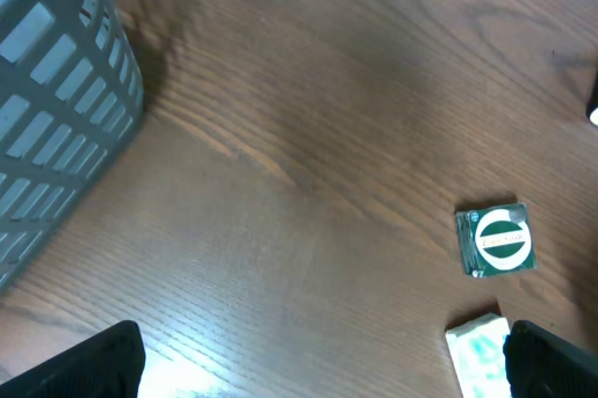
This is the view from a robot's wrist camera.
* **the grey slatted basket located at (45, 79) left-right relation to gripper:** Left
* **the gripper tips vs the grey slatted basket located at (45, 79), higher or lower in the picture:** Lower
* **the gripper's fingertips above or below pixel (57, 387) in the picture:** Above
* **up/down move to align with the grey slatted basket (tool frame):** Up 5.1 centimeters
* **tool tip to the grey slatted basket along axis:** 11.1 centimeters
